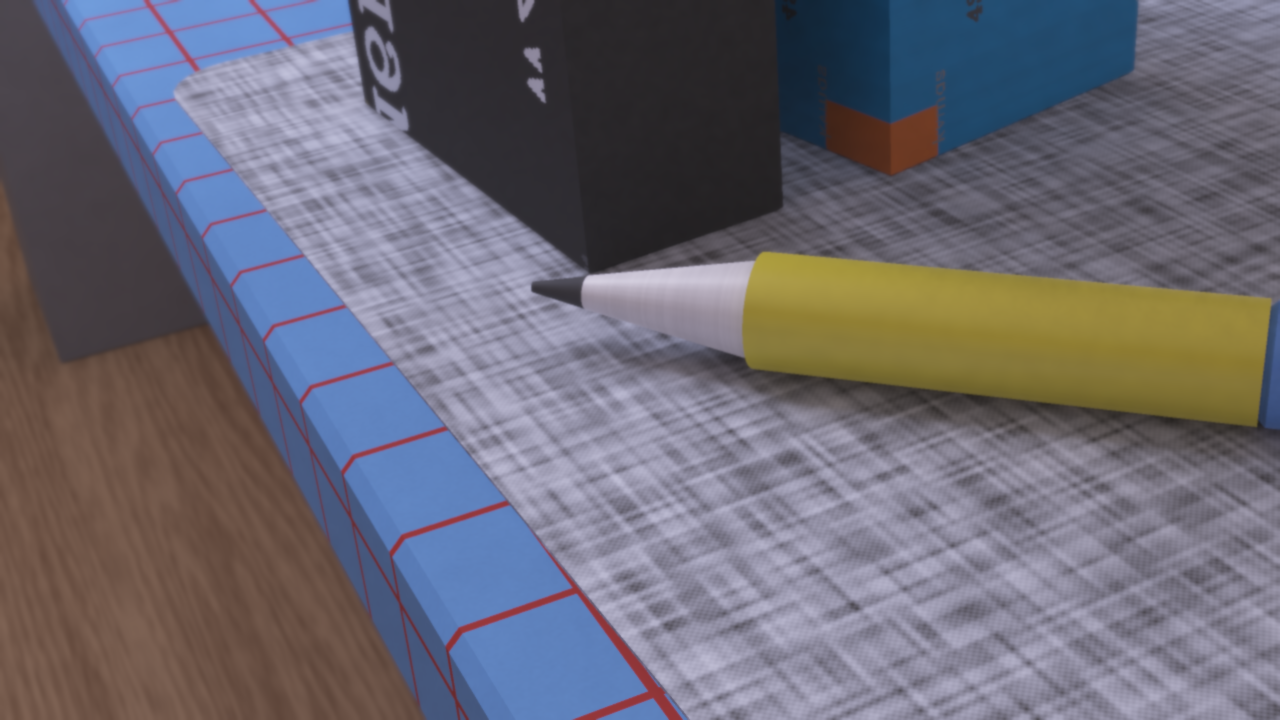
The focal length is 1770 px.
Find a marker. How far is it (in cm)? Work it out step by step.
Position in the image: (965, 331)
Edges: (902, 385), (915, 266)
Span in the image = √((915 − 902)² + (385 − 266)²) = 120 px
Actual span ≈ 1.6 cm
Distance = focal length × actual span / span in the image = 1770 × 1.6 / 120 = 23.6 cm
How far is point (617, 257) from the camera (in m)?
0.283
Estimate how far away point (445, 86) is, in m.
0.311
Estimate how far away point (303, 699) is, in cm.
138.5
